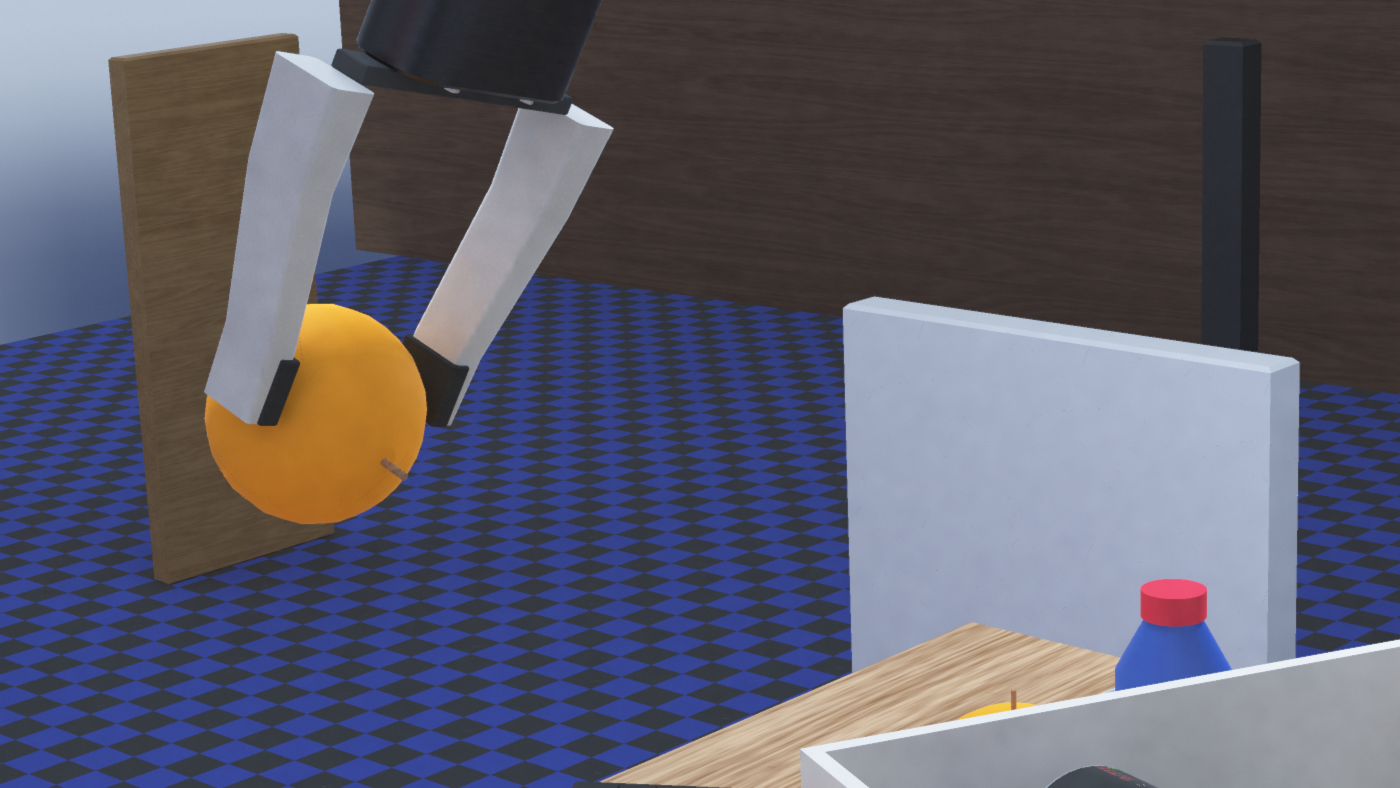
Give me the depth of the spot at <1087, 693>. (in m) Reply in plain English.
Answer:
Somewhere near 1.51 meters.
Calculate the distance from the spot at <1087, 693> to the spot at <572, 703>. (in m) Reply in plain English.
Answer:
Somewhere around 2.10 meters.
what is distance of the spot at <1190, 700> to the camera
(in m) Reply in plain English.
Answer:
The spot at <1190, 700> sits about 1.18 meters away.
